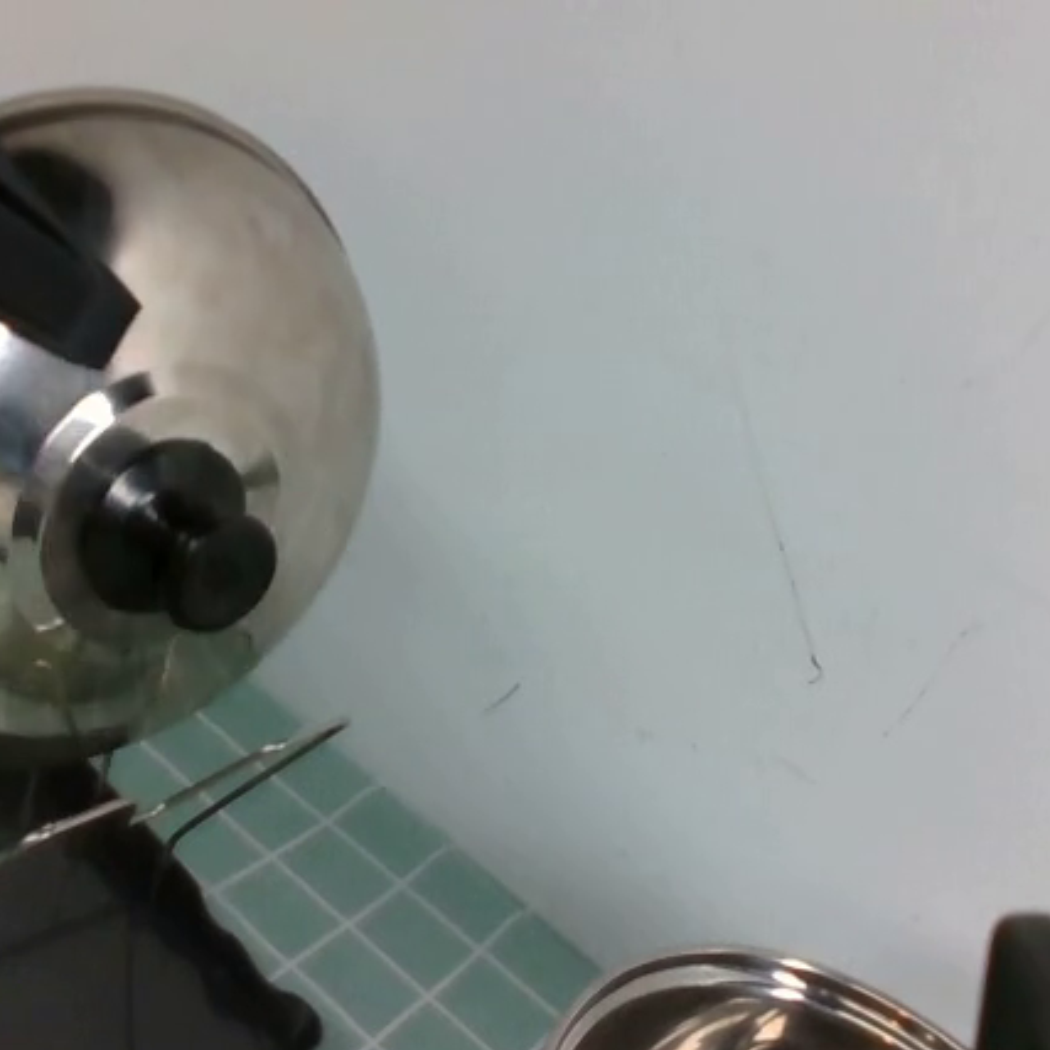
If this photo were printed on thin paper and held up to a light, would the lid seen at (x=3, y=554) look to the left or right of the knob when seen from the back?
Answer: right
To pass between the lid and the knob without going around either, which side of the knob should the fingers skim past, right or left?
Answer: left
